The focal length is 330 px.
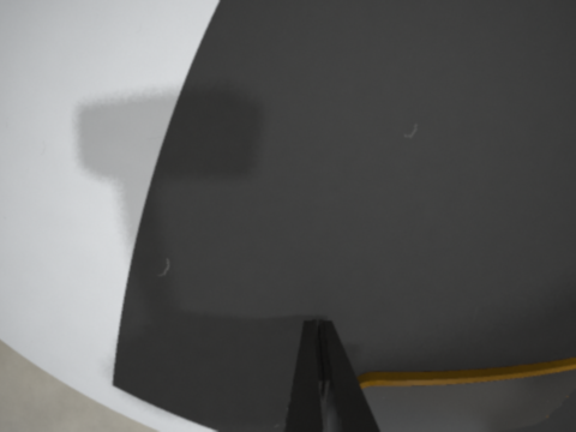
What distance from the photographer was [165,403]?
0.19 meters

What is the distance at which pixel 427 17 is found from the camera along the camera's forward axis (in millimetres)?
71

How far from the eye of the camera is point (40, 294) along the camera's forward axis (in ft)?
0.49

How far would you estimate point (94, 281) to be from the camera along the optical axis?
0.444ft

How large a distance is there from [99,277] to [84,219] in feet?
0.10

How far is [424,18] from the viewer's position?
7.2 cm

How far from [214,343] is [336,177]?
97 millimetres

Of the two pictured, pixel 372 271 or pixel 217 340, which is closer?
pixel 372 271

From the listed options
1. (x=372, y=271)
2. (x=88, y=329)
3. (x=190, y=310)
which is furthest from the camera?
(x=88, y=329)

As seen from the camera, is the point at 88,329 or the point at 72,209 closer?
the point at 72,209

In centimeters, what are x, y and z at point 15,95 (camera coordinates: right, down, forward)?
(-10.7, -4.7, 9.4)

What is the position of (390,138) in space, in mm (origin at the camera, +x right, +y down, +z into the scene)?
(29, -22, 89)

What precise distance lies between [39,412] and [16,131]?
22.02 inches

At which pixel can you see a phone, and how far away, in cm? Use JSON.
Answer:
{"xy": [471, 396], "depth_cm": 13.7}

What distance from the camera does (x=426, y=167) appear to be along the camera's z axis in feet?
0.30

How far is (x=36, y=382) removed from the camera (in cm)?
42.4

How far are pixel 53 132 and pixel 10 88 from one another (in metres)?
0.03

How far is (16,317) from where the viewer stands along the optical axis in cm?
17.1
